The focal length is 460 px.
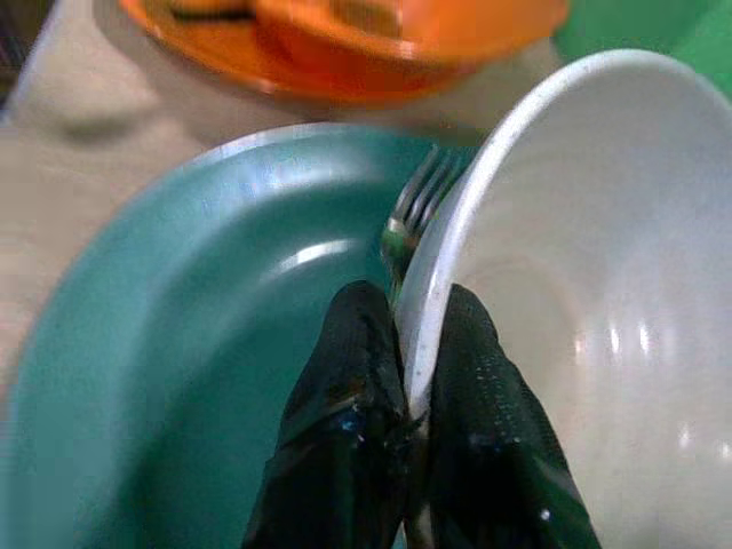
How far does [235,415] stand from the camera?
138 millimetres

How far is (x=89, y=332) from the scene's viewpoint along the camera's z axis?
12.7cm

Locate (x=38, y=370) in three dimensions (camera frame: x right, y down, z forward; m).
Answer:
(-0.082, 0.025, 0.115)

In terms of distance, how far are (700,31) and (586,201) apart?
0.161 metres

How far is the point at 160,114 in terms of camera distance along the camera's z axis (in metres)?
0.203

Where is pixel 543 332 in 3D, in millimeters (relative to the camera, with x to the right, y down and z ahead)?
(58, 20, 150)

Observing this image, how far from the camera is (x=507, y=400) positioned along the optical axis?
0.199 ft

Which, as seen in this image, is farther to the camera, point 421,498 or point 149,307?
point 149,307

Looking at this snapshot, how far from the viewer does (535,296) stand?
147 mm

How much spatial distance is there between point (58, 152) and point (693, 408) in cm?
24.8

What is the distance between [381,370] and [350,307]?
0.047 ft

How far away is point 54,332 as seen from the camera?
12.1cm

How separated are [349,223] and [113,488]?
110 mm

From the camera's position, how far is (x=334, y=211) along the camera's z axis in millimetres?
174

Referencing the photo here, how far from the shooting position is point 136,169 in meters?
0.183

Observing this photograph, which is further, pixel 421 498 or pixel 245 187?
pixel 245 187

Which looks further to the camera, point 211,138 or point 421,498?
point 211,138
